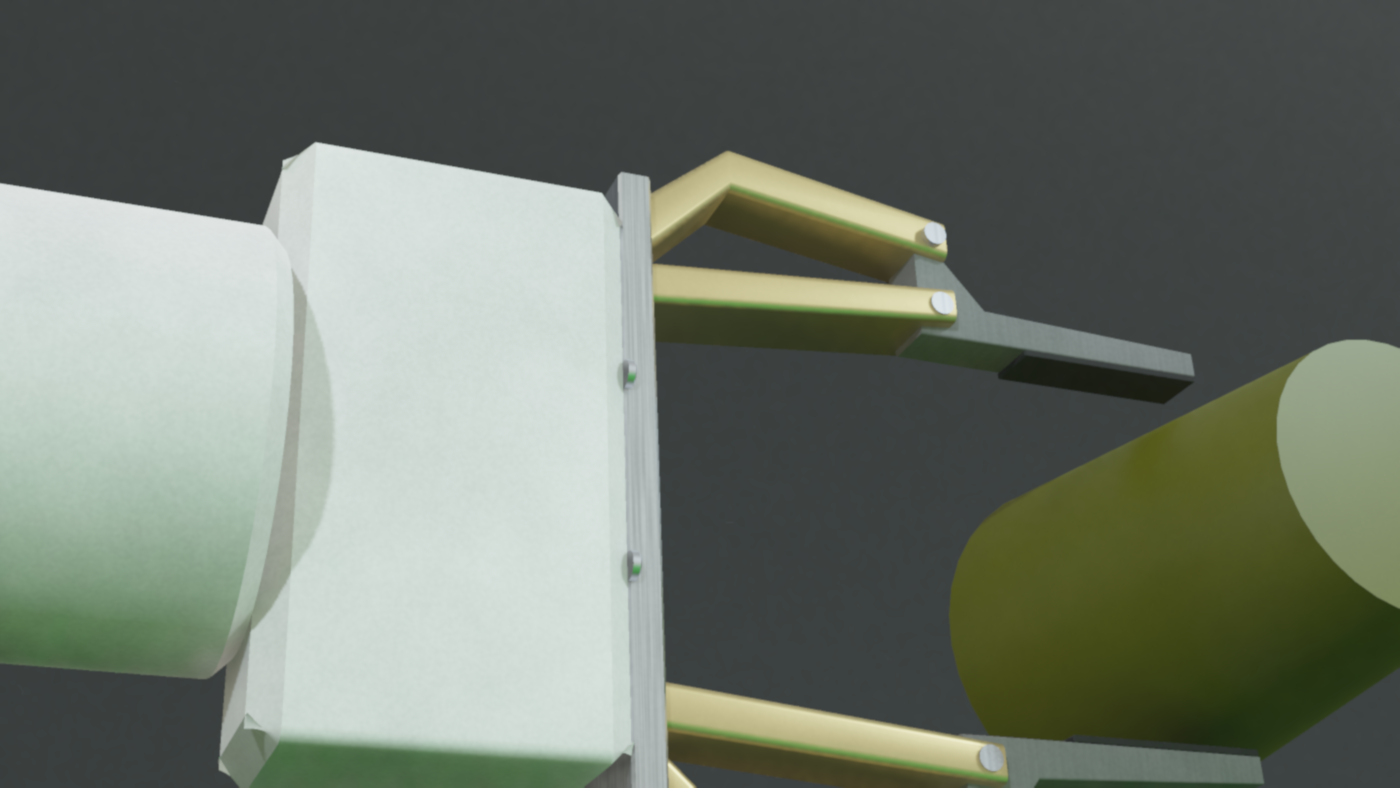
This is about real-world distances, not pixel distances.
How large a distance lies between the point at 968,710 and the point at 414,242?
63.0 centimetres

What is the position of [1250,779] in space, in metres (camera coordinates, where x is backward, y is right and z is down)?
(-0.338, 0.097, 0.068)

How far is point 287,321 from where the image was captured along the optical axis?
10.84 inches

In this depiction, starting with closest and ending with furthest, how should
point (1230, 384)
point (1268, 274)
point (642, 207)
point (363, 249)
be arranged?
point (363, 249)
point (642, 207)
point (1230, 384)
point (1268, 274)

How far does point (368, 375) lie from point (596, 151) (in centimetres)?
95.5

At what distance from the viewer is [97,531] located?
261mm

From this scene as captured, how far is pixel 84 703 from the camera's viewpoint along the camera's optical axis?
707 millimetres

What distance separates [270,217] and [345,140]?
83.5cm

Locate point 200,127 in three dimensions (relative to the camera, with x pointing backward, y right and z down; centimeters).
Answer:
(-108.5, -28.3, -15.1)

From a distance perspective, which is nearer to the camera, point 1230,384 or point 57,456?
point 57,456

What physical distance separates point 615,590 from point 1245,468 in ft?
0.36

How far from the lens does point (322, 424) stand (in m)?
0.29

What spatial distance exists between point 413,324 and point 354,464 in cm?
2.7

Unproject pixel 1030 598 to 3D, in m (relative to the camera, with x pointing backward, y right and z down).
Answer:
(-0.369, 0.064, 0.039)

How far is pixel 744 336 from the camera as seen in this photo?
349mm

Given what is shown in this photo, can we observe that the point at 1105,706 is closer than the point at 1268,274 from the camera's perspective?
Yes

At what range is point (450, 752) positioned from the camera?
10.88 inches

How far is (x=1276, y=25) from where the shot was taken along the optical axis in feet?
6.83

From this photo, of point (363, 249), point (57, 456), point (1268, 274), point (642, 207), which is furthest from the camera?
point (1268, 274)

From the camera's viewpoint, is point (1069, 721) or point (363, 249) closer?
point (363, 249)

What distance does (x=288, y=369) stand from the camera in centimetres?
27.2

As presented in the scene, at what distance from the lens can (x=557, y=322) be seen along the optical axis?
31.3cm
